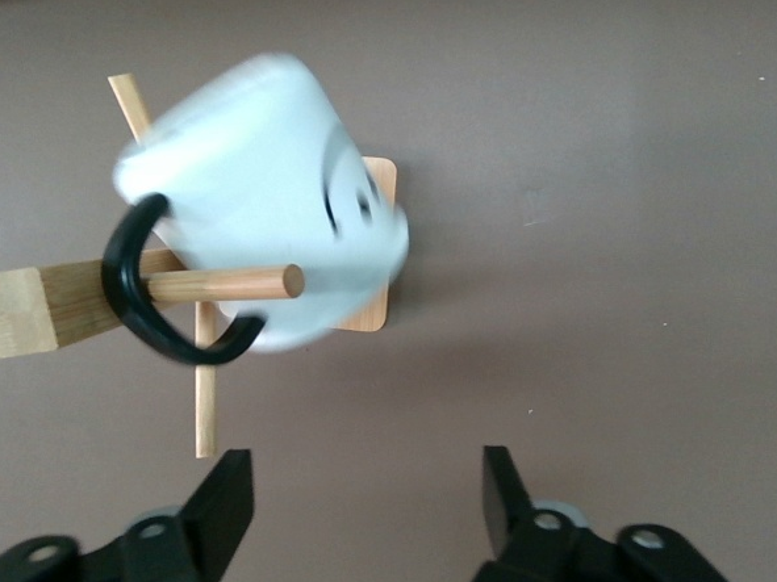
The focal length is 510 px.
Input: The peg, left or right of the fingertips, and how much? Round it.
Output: left 0.04 meters
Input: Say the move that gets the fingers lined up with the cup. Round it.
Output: left 0.04 meters / up 0.09 meters
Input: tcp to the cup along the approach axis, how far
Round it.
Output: 0.03 meters
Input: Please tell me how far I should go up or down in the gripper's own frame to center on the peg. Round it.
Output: up 0.06 meters
